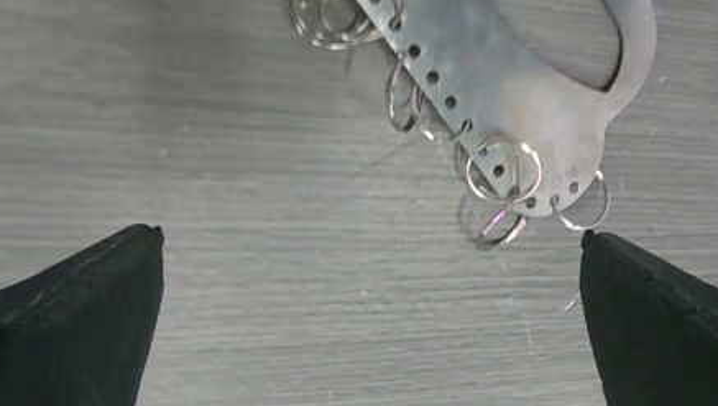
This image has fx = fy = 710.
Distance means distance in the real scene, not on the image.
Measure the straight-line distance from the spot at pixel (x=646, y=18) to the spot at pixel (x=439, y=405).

~15.4 cm

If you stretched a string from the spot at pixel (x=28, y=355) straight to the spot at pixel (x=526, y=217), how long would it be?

~17.9 cm

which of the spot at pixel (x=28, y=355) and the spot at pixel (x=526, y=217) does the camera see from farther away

the spot at pixel (x=526, y=217)

